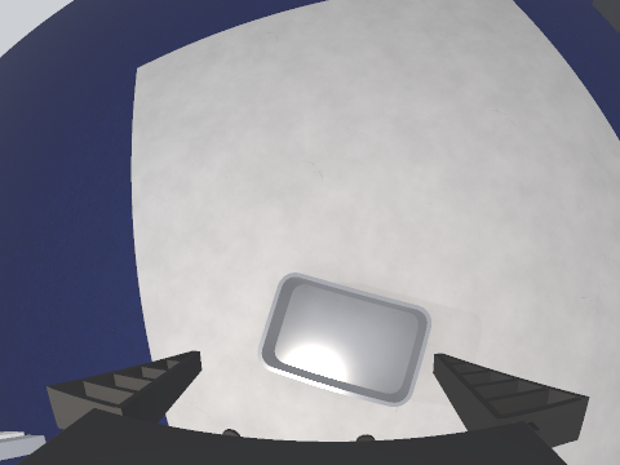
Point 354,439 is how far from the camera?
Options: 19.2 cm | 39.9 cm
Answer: 39.9 cm
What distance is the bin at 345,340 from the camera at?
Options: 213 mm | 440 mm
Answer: 440 mm
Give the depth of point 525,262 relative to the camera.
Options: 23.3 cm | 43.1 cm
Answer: 43.1 cm
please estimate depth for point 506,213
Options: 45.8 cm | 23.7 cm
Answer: 45.8 cm
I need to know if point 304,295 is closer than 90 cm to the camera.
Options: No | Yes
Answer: Yes
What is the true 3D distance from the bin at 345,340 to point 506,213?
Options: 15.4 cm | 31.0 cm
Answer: 31.0 cm
